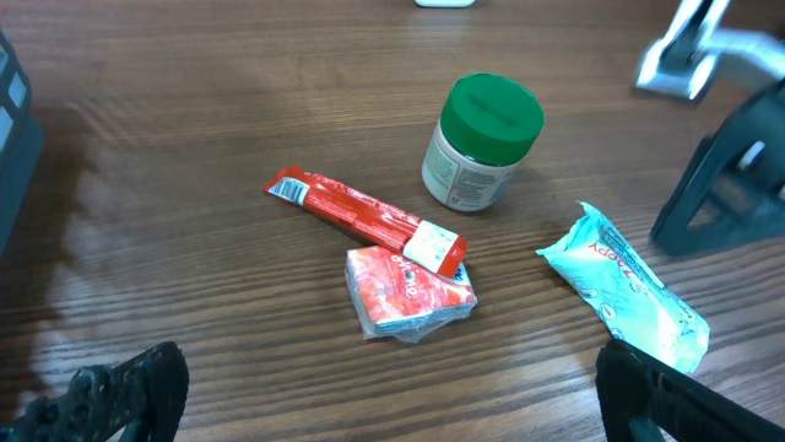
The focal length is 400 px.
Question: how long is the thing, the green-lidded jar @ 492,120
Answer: 0.100 m

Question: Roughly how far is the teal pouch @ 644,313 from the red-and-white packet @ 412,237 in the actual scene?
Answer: 0.170 m

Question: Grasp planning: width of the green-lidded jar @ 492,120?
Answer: 0.060 m

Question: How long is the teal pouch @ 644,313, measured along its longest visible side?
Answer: 0.123 m

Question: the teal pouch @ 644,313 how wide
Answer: 0.047 m

